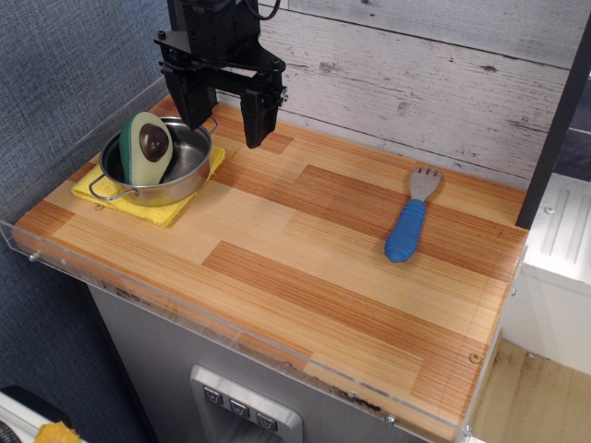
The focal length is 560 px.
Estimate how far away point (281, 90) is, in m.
0.370
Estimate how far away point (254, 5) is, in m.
0.372
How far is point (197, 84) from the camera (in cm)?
41.1
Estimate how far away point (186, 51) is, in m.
0.377
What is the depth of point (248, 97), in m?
0.369
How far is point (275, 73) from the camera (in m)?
0.356
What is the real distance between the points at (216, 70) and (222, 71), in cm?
0.4
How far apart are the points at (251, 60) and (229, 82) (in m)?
0.027
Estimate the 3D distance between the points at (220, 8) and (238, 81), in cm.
5.3
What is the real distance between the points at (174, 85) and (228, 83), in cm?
4.2
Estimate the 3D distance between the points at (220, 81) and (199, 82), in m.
0.020
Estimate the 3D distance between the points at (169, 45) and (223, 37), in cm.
5.1
